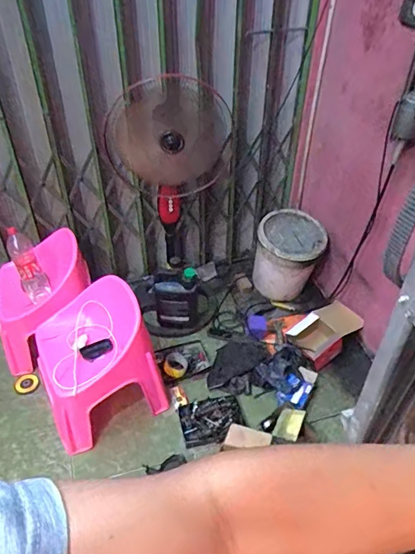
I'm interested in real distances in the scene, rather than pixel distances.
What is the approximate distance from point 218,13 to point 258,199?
0.80 metres

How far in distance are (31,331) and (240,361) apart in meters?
0.81

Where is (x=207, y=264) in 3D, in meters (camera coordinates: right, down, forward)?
(-0.001, -0.060, 2.151)

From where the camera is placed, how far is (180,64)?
1.36m

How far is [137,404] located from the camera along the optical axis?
1.58 meters

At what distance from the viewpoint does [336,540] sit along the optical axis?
0.929 ft

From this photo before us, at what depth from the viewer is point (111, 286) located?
61.14 inches

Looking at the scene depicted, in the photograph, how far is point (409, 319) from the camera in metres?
0.53

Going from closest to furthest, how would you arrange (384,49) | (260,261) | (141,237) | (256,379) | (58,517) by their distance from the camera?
(58,517)
(384,49)
(256,379)
(260,261)
(141,237)

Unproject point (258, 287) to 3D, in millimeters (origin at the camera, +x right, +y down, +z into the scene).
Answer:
(218, 44, 1868)

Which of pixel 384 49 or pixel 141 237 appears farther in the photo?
pixel 141 237

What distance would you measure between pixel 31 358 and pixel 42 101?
923 mm

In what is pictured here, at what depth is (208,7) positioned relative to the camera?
4.486ft

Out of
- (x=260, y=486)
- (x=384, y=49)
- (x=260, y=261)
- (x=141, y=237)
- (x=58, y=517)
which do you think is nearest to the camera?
(x=58, y=517)

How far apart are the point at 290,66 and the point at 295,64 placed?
34 mm

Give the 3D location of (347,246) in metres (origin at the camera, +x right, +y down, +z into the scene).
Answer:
(0.592, -0.130, 1.849)

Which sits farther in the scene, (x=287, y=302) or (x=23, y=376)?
(x=287, y=302)

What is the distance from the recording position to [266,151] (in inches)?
72.32

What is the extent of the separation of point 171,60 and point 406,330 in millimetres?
1114

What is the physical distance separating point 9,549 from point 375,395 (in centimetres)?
54.7

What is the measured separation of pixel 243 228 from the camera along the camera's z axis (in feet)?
6.95

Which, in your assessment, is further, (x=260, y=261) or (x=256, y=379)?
(x=260, y=261)

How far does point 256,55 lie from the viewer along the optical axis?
1570 mm
